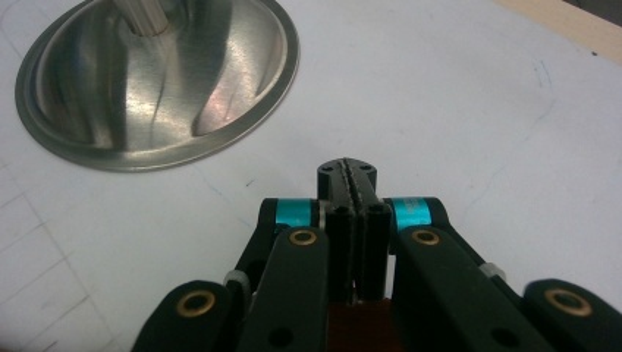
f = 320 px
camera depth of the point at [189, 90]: 0.153 metres
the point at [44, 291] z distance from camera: 0.115 metres
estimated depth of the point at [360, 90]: 0.163 metres
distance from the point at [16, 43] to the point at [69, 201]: 0.117 metres
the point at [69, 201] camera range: 0.132 metres
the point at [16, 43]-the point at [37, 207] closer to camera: the point at [37, 207]
